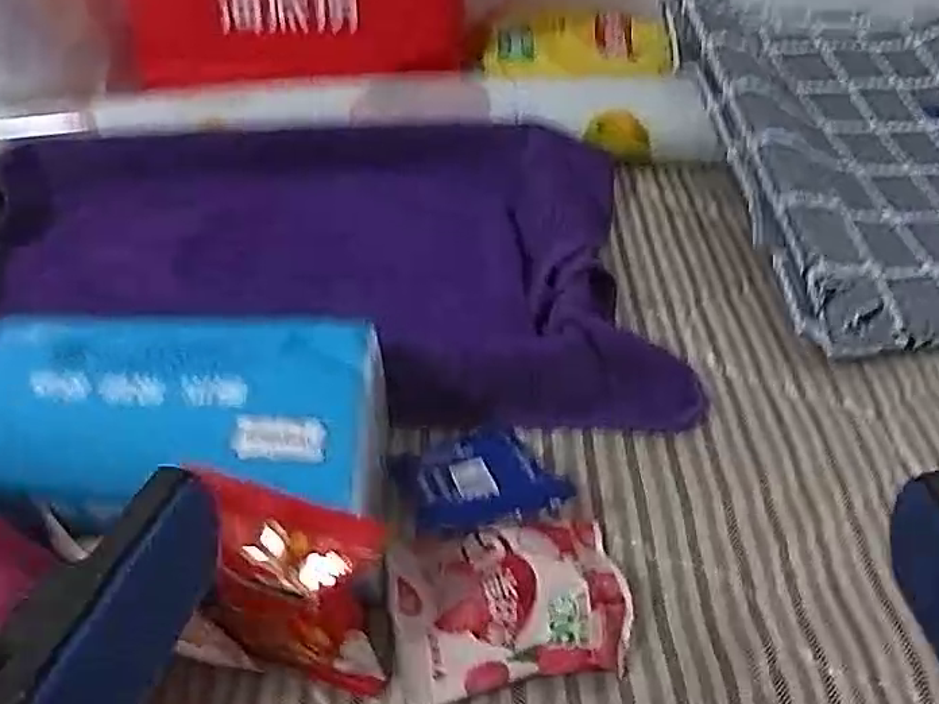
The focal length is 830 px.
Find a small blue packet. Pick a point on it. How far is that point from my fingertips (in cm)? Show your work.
Where the fingertips would meet: pixel (563, 468), depth ≈ 12.9 cm
Small blue packet: pixel (472, 480), depth ≈ 27.3 cm
Forward = object depth - fingertip depth = 27.3 - 12.9 = 14.4 cm
Right of the fingertips ≈ -3.0 cm
Down from the fingertips ≈ 4.5 cm
Straight-line distance = √(forward² + right² + down²) = √(14.4² + (-3.0)² + 4.5²) = 15.4 cm
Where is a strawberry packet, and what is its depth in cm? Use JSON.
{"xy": [516, 606], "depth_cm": 23.0}
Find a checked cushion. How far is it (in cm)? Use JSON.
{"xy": [907, 171], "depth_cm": 44.9}
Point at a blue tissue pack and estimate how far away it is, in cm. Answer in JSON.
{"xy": [165, 403], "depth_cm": 23.5}
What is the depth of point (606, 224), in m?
0.438
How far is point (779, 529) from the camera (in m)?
0.279
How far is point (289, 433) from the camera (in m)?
0.232
